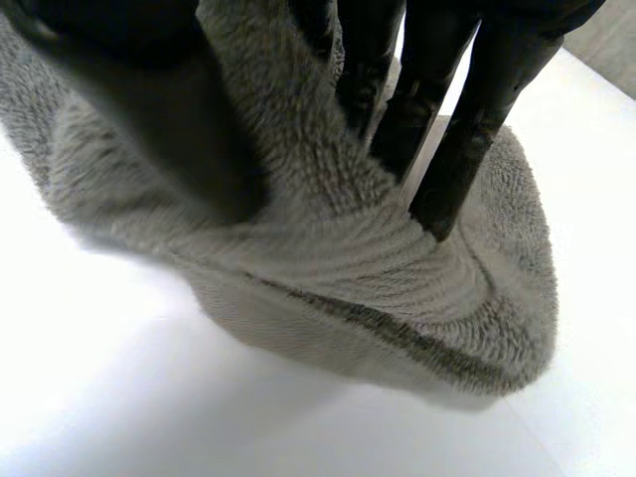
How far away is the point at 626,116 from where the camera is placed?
1.535 feet

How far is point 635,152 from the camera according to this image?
1.303ft

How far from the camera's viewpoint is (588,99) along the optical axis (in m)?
0.46

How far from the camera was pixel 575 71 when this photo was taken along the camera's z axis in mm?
515

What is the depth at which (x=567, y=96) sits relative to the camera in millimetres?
445
